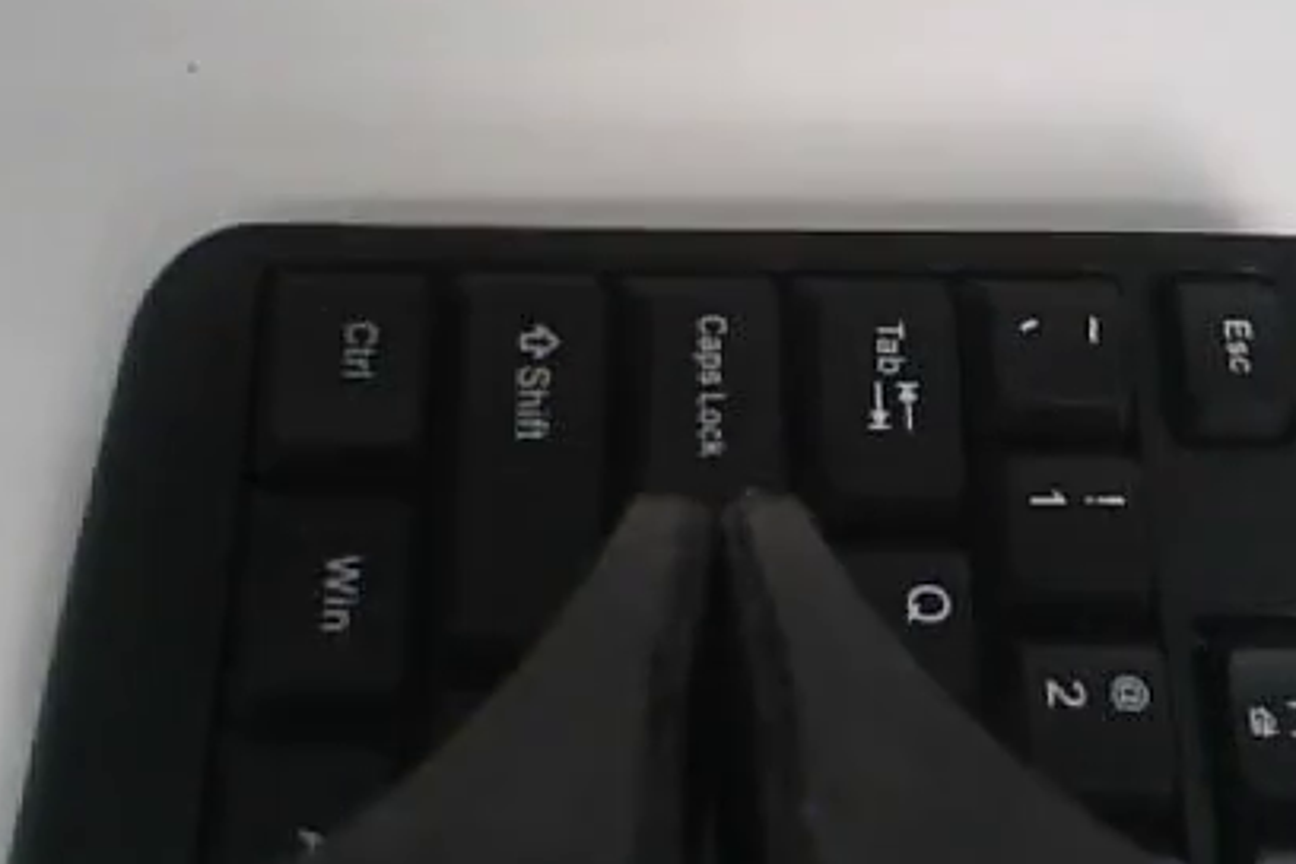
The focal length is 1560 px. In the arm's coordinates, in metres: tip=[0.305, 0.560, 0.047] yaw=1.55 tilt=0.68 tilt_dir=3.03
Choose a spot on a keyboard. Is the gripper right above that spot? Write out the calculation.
Keyboard: pixel (1110, 465)
Going straight down, the gripper lands at: (660, 716)
Error right in the picture ≈ 0.046 m
Error up in the picture ≈ 0.026 m
Picture right, in the arm's axes = (cos(yaw), sin(yaw)) = (cos(1.55), sin(1.55)) = (0.021, 1.000)
Picture up, in the arm's axes = (-sin(yaw), cos(yaw)) = (-1.000, 0.021)
Move = error right * picture right + error up * picture up = 0.046 * (0.021, 1.000) + 0.026 * (-1.000, 0.021) = (-0.025, 0.047) m
Target = tip + move = (0.305, 0.560) + (-0.025, 0.047) = (0.280, 0.607) m
Distance to move = sqrt((-0.025)^2 + 0.047^2) = 0.053 m
Lined up (within 0.02 m)? 0.053 >= 0.02, so no
